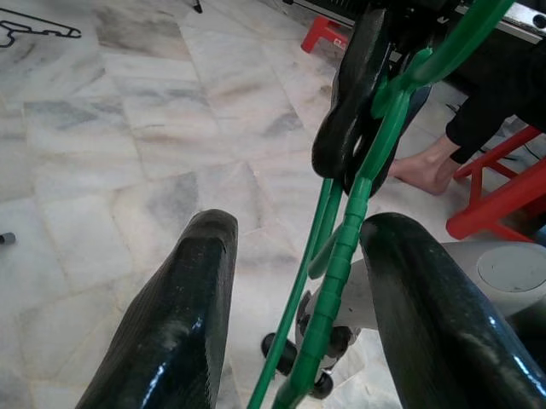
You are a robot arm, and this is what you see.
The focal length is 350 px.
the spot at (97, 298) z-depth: 0.794 metres
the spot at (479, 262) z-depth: 0.277 metres
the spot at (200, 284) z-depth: 0.063 metres
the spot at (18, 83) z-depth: 1.030 metres
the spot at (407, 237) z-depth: 0.078 metres
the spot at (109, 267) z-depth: 0.836 metres
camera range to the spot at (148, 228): 0.910 metres
